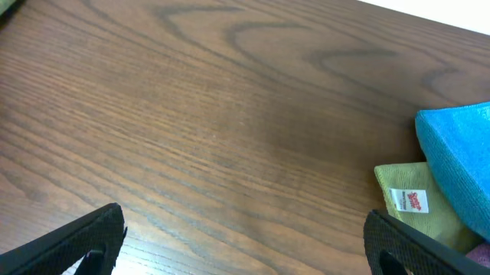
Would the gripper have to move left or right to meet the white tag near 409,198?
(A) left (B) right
B
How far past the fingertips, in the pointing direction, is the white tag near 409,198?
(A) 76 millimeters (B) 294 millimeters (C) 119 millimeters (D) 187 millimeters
C
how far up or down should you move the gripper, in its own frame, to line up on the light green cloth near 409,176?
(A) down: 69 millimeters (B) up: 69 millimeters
A
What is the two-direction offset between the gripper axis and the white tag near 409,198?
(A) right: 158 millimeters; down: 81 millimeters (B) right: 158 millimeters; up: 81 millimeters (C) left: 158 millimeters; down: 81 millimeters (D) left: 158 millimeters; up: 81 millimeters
A
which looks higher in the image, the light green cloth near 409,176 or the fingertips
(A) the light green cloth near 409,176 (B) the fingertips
A
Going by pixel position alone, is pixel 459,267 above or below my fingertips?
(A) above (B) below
B
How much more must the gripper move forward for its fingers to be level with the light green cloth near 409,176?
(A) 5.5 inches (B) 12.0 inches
A
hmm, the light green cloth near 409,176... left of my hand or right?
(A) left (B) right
B
